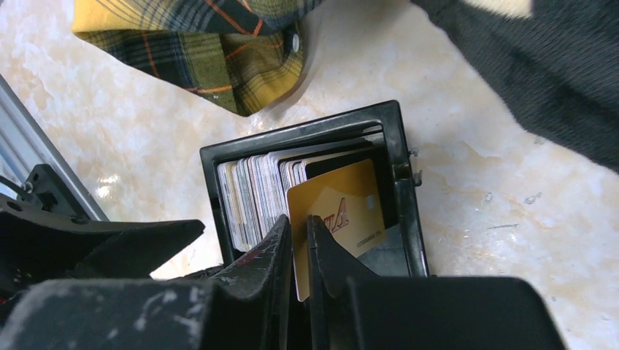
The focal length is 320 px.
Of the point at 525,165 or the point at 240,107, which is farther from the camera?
the point at 240,107

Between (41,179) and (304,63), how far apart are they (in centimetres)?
33.1

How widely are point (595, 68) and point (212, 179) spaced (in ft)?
0.65

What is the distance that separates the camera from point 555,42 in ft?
0.44

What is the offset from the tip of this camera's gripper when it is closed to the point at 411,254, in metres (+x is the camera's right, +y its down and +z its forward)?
(0.054, 0.017, 0.006)

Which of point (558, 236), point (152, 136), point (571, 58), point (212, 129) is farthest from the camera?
point (152, 136)

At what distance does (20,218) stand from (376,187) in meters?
0.19

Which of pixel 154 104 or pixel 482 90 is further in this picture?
pixel 154 104

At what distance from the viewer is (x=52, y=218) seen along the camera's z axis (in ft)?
0.58

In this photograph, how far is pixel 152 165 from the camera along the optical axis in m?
0.31

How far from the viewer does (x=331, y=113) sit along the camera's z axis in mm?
240

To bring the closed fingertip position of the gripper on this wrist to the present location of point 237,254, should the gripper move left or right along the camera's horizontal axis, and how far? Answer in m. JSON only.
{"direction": "left", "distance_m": 0.040}

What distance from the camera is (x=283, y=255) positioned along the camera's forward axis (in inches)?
4.00

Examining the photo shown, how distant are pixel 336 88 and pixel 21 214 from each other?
20.3 cm

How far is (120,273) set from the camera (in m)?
0.21

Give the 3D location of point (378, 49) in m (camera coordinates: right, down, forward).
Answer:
(0.049, -0.091, 0.223)

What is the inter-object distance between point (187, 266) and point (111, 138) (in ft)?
0.50

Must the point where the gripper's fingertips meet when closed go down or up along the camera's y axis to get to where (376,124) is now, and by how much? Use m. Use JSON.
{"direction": "up", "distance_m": 0.046}

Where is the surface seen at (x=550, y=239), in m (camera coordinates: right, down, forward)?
(0.156, 0.040, 0.201)

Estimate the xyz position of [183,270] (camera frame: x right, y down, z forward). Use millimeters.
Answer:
(-125, 92, 311)

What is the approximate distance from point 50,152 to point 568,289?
0.50 meters

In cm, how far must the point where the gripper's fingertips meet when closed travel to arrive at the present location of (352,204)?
3.4

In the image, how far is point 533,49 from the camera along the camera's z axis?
0.15 meters

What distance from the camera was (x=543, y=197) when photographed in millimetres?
200

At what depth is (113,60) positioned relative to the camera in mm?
307

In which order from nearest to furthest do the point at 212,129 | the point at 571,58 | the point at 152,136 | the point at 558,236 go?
the point at 571,58, the point at 558,236, the point at 212,129, the point at 152,136

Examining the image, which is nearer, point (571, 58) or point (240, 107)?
point (571, 58)
